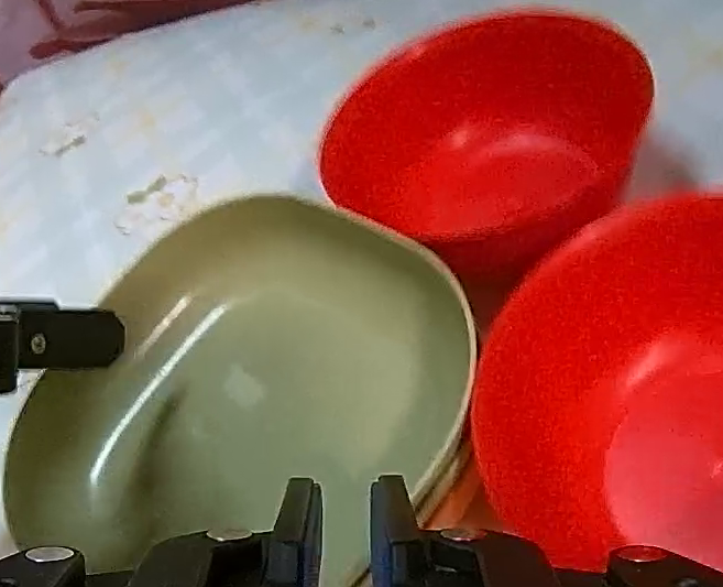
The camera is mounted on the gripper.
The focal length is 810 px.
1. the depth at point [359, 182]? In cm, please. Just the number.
29.4
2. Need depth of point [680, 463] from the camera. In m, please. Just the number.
0.214
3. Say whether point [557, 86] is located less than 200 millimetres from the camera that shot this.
no
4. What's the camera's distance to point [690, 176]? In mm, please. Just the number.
284
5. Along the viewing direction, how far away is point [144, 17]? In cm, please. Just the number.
67.2
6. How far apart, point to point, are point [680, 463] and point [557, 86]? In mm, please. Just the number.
152
